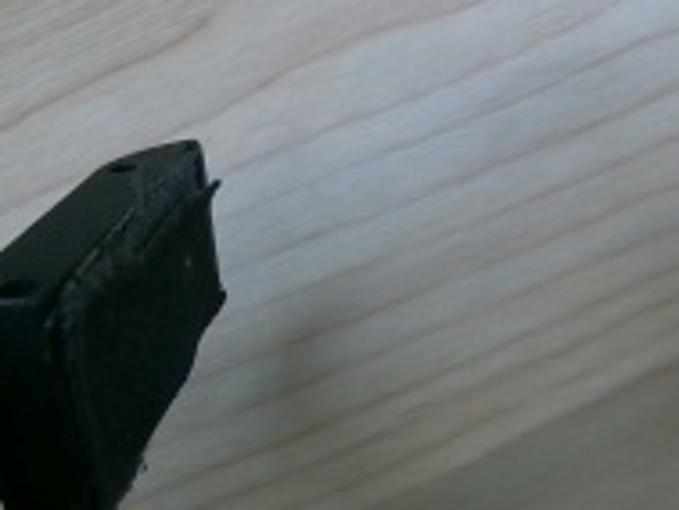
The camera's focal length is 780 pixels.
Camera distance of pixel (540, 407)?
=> About 108 mm
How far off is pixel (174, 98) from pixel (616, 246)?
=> About 74 mm
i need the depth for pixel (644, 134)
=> About 115 mm
